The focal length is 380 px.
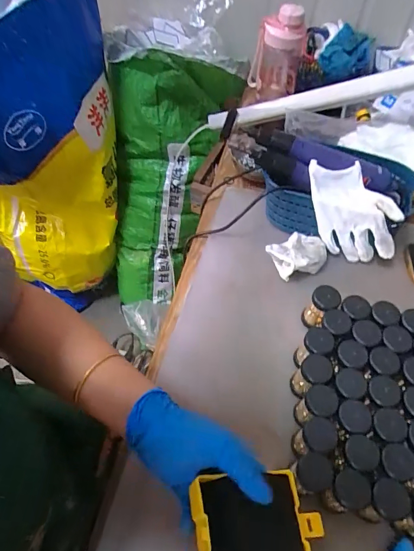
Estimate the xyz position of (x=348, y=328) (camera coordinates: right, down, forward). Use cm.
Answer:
(16.9, 6.3, 45.5)

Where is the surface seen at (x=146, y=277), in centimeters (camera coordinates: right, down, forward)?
(-16.1, 0.5, 101.5)

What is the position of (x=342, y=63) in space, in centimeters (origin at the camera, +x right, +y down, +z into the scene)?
(26.4, -41.5, 74.2)

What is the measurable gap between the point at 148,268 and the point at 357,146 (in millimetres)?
582

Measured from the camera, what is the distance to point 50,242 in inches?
36.77

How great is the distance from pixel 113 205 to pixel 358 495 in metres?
0.72

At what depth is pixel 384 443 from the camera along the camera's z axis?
38.6cm

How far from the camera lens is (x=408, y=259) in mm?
574

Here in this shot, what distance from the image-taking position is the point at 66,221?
0.92m

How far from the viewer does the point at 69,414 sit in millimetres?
451

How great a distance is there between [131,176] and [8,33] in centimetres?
38.7

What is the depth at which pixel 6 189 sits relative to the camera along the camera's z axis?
742mm

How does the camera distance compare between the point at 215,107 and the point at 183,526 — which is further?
the point at 215,107

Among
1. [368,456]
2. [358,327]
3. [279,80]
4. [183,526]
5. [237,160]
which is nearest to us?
[183,526]

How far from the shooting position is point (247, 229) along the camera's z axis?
1.978 ft

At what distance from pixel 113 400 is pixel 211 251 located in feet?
1.02

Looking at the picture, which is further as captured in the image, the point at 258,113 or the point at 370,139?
the point at 258,113

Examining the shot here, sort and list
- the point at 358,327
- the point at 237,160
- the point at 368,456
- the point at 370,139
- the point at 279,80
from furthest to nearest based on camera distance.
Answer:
the point at 279,80 > the point at 237,160 > the point at 370,139 > the point at 358,327 > the point at 368,456

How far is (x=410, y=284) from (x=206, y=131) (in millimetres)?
508

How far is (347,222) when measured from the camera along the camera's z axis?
53.7 centimetres

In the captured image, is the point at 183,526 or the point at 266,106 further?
the point at 266,106

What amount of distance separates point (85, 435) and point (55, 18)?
2.121 feet

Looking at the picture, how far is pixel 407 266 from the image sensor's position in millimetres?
569
